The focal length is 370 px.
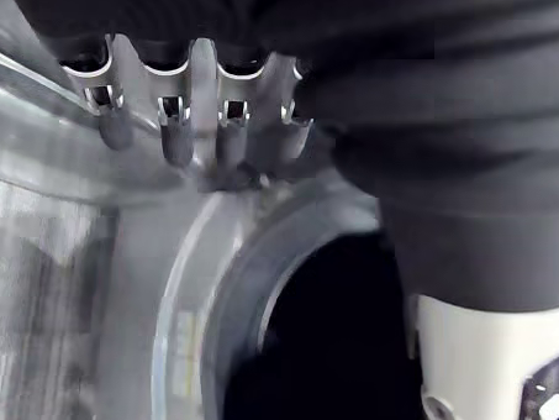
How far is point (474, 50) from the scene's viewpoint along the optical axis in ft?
0.199

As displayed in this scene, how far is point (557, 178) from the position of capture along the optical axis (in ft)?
0.214

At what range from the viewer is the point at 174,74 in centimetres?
12.9

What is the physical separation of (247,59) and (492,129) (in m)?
0.071

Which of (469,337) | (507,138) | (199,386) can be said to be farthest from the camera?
(199,386)

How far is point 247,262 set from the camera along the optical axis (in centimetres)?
42.3

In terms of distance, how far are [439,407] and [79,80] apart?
17.2cm

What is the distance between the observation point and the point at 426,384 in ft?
0.432

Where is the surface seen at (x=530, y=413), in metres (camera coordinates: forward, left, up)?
(0.119, -0.074, -0.061)

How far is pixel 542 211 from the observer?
0.070 meters

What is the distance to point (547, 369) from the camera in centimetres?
10.8

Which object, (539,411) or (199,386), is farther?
(199,386)

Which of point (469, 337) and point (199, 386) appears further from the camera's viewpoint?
point (199, 386)

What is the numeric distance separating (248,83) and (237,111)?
2.0 cm

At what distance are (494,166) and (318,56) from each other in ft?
0.122

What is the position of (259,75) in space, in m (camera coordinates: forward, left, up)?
(0.124, 0.007, 0.044)

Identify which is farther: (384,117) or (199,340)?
(199,340)

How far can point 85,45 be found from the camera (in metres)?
0.103

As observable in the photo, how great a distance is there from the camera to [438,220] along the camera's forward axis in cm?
8.0

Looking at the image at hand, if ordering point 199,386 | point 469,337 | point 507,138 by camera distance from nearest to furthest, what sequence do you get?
point 507,138
point 469,337
point 199,386

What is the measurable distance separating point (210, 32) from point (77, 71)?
73 mm

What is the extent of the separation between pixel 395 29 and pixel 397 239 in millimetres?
50

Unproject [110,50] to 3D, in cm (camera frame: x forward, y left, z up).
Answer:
(12.4, 5.8, 5.5)
